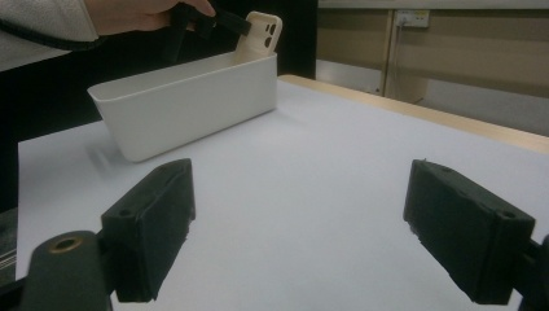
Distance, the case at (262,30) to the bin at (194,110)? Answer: about 19.4 cm
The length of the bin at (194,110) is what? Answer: about 25.8 cm
